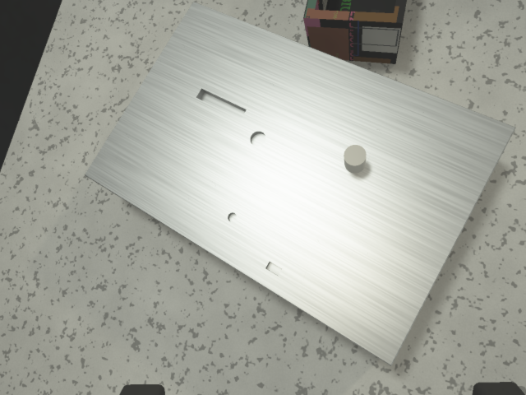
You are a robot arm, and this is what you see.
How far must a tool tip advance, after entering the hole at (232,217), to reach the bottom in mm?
3mm.

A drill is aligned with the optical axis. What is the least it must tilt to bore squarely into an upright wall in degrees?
72°.

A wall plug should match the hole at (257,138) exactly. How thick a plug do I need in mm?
9mm.

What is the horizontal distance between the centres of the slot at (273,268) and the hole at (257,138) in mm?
71mm.

